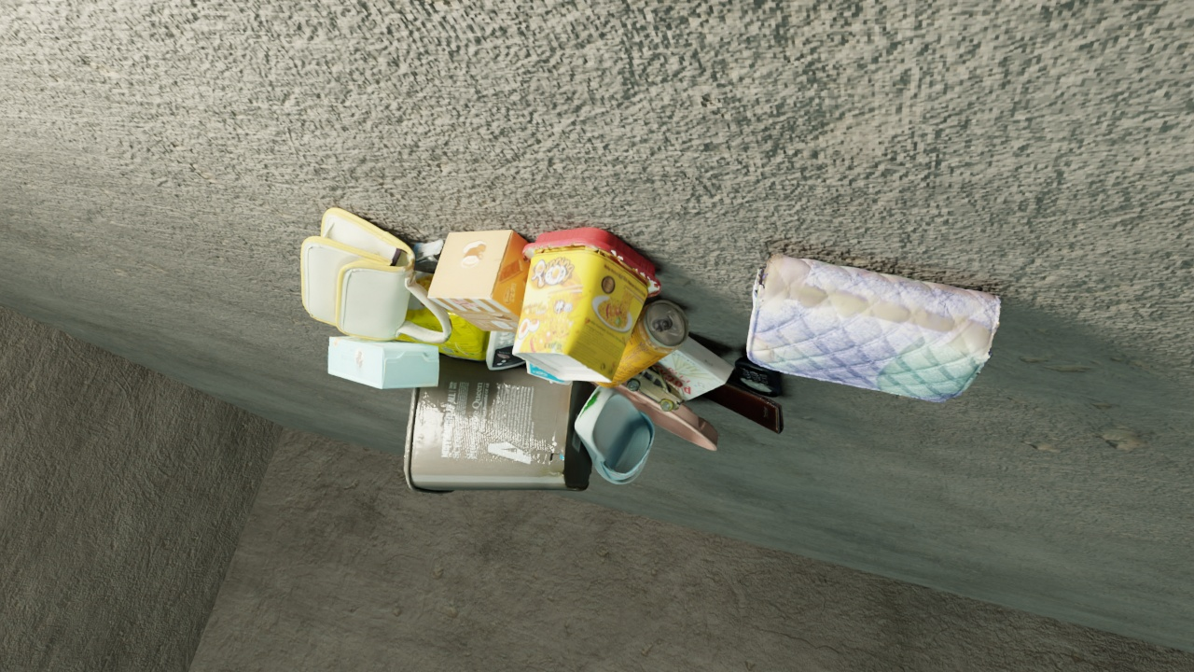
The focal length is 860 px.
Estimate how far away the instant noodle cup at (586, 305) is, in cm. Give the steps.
Opposite edges: (586, 227), (586, 381)
Physical size ≈ 14.9 cm
Apparent size = 381 - 227 = 154 px
Depth = focal length × physical size / apparent size = 860 × 14.9 / 154 = 83.2 cm
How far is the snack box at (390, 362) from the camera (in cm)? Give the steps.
Opposite edges: (327, 359), (439, 370)
Physical size ≈ 14.0 cm
Apparent size = √((439 - 327)² + (370 - 359)²) = 113 px
Depth = focal length × physical size / apparent size = 860 × 14.0 / 113 = 106.5 cm
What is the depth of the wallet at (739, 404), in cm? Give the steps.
Opposite edges: (708, 392), (783, 429)
Physical size ≈ 10.9 cm
Apparent size = √((783 - 708)² + (429 - 392)²) = 84 px
Depth = focal length × physical size / apparent size = 860 × 10.9 / 84 = 111.6 cm
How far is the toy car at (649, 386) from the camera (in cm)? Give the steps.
Opposite edges: (637, 374), (672, 410)
Physical size ≈ 6.3 cm
Apparent size = √((672 - 637)² + (410 - 374)²) = 50 px
Depth = focal length × physical size / apparent size = 860 × 6.3 / 50 = 108.4 cm
